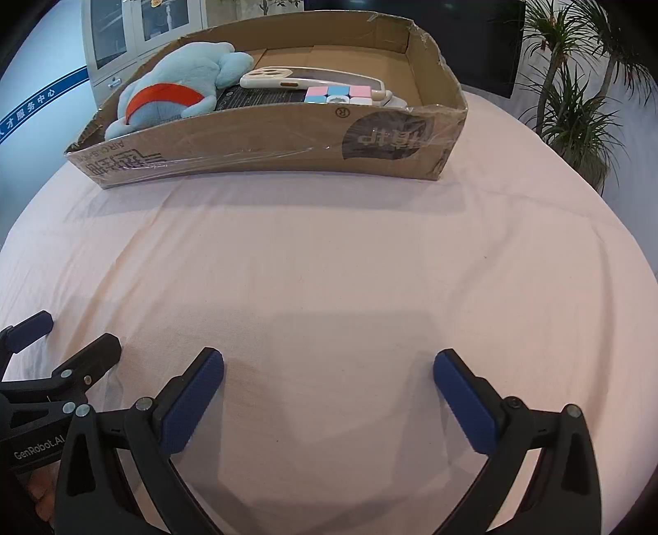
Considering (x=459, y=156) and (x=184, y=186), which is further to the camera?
(x=459, y=156)

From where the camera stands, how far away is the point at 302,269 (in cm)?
14.2

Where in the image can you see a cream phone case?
[284,78]

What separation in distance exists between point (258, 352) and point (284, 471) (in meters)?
0.062

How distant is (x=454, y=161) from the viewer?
9.21 inches

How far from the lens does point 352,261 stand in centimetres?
14.6

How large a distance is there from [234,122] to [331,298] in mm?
141

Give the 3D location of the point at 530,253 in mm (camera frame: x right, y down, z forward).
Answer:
(166, -14, 155)

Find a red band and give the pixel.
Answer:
[177,86]

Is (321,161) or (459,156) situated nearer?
(321,161)

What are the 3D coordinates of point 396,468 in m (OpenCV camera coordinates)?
(0.033, 0.092, 0.087)

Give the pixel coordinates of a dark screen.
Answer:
(485, 37)

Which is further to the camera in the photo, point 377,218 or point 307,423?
point 377,218

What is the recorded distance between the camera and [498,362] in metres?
0.108

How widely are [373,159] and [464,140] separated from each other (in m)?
0.210

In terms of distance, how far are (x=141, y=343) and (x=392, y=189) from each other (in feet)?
0.681

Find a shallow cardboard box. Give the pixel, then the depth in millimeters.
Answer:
(267, 139), 170 millimeters

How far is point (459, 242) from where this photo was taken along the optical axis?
15.9 cm

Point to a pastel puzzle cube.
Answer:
(341,91)

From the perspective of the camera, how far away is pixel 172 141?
163 millimetres

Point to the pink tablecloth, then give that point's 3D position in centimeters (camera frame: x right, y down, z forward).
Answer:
(329, 255), at (0.2, -0.9, 14.8)

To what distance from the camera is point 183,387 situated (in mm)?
76

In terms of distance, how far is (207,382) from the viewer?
3.68 inches
